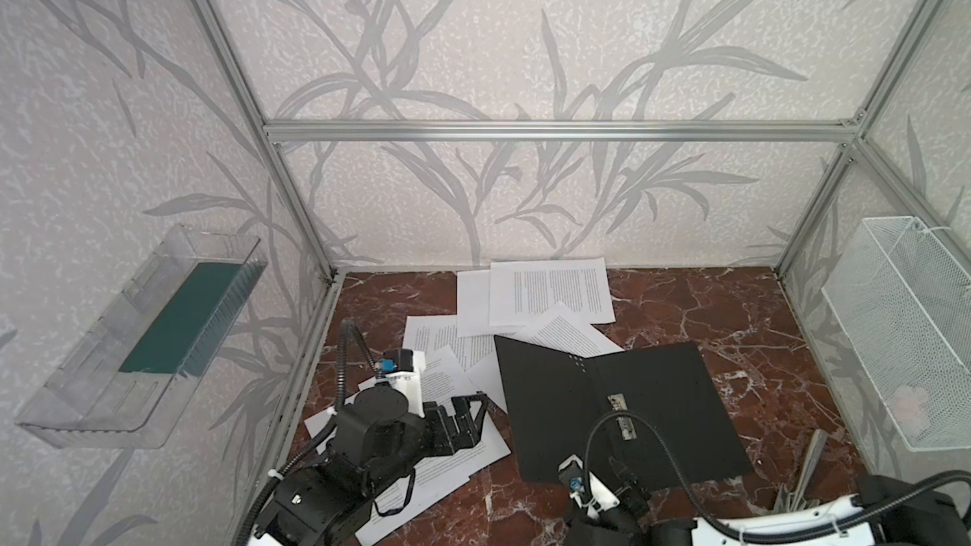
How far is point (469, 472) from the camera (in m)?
0.90
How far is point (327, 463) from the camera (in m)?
0.51
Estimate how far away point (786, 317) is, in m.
1.16
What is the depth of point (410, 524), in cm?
84.2
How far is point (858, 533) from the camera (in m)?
0.45
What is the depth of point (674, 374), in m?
1.05
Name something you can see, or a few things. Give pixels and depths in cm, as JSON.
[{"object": "black folder", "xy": [655, 409], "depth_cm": 99.6}, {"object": "printed paper back underneath", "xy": [473, 289], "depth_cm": 118.9}, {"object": "printed paper", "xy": [423, 335], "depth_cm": 110.5}, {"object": "printed paper", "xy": [521, 291], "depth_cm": 119.1}, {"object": "silver metal folder clip", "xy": [616, 400], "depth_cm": 99.5}]
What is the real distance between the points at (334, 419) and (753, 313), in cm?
99.6
